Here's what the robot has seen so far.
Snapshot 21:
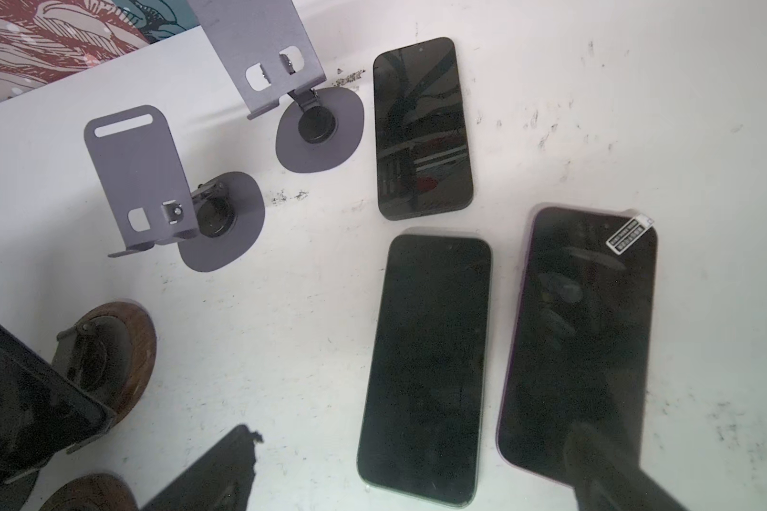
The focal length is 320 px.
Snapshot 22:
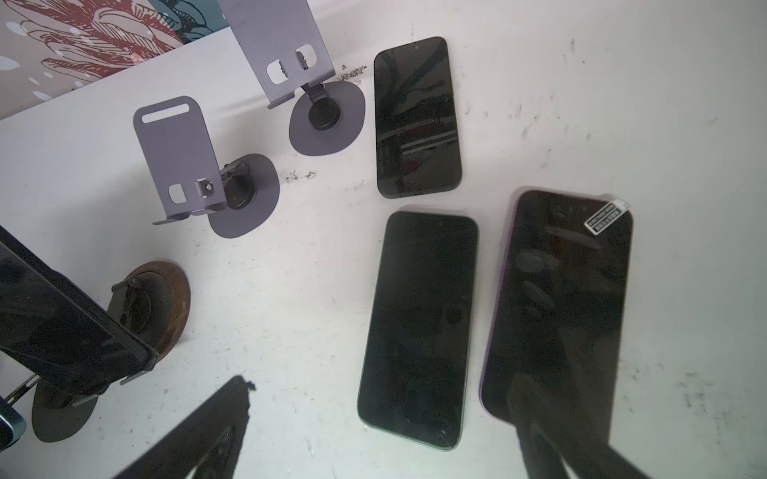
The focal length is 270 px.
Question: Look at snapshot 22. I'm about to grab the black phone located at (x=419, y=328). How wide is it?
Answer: 7 cm

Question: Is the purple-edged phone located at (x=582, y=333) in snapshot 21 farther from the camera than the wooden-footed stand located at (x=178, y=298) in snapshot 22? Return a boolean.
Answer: False

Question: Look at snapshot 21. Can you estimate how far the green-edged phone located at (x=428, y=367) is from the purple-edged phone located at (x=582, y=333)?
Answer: 9 cm

